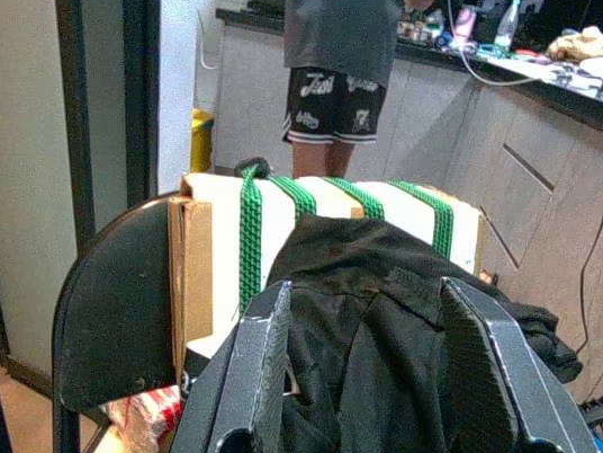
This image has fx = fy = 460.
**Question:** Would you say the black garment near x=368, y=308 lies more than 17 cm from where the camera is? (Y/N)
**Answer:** Y

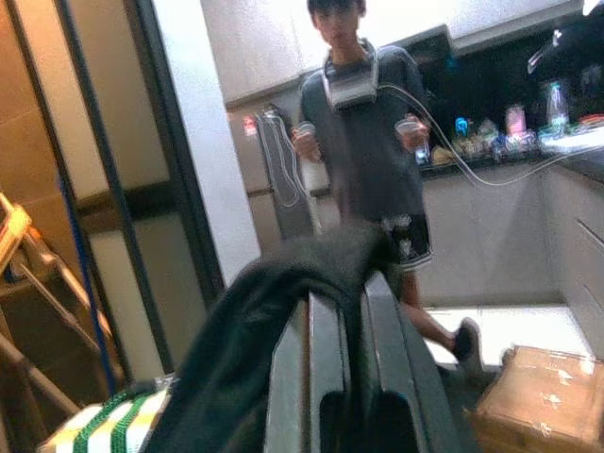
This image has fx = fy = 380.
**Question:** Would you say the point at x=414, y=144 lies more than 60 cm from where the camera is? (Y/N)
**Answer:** Y

